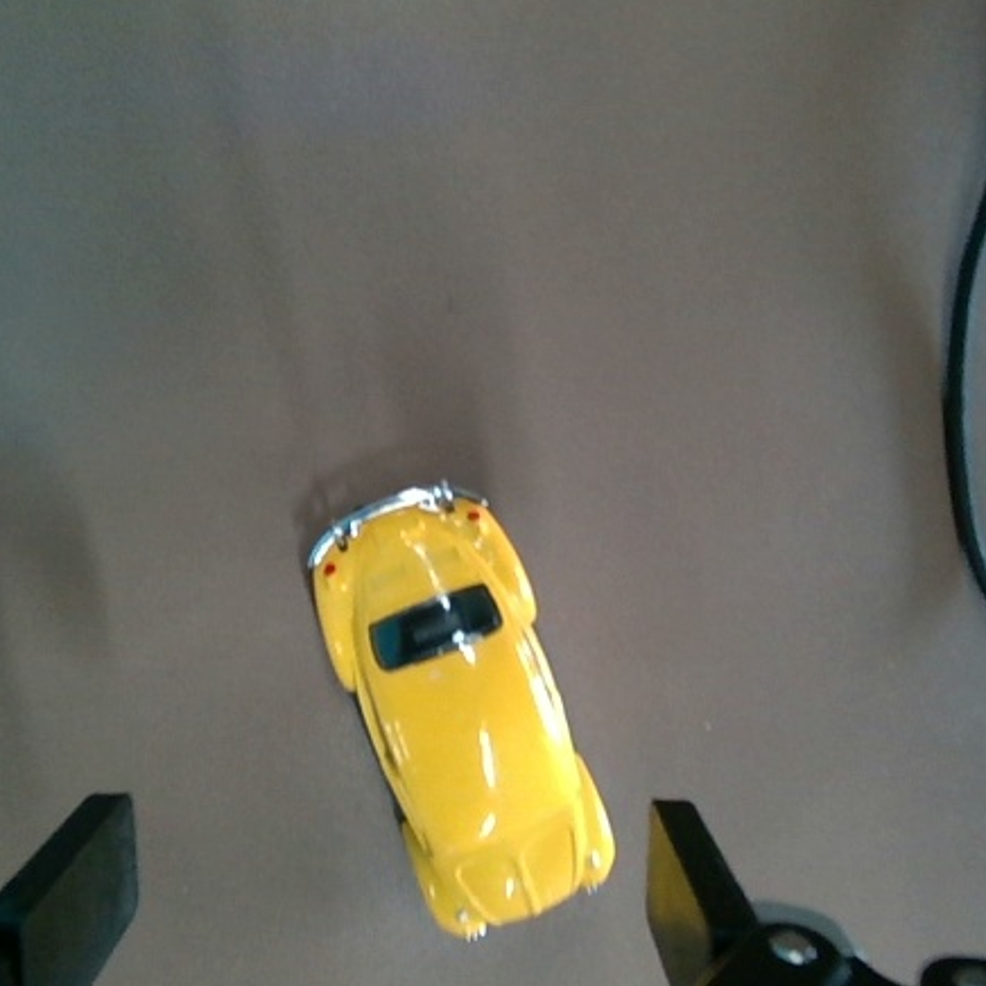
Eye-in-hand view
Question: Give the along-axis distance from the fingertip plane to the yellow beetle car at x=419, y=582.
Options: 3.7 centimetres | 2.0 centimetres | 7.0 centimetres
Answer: 2.0 centimetres

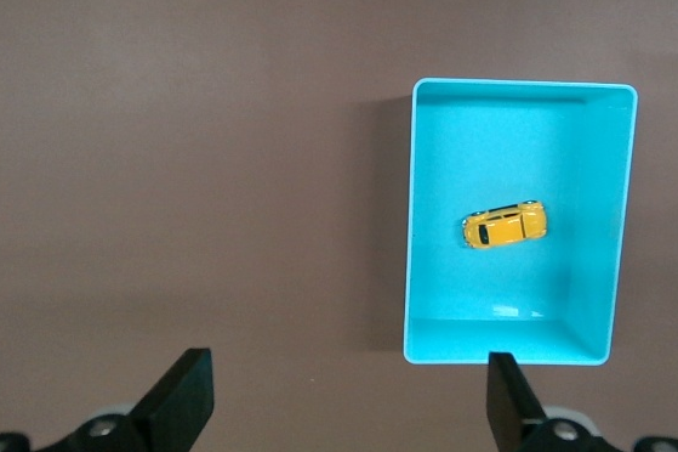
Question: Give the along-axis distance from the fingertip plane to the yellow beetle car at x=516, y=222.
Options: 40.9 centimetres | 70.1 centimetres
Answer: 40.9 centimetres

